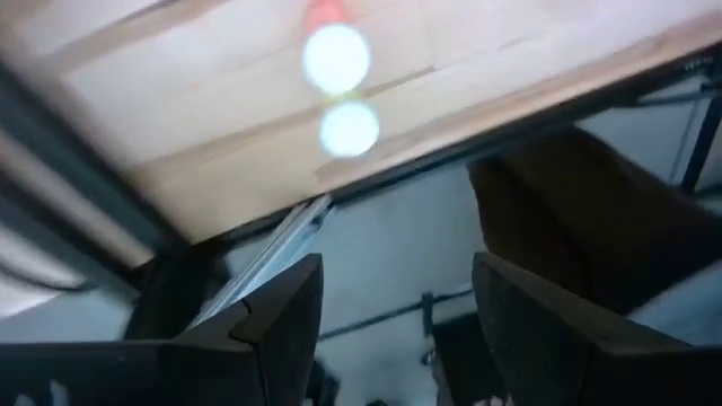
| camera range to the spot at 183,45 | 19 cm |
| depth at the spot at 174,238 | 26 cm |
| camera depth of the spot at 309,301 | 9 cm |
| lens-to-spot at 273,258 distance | 24 cm |
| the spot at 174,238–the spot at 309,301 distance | 21 cm |
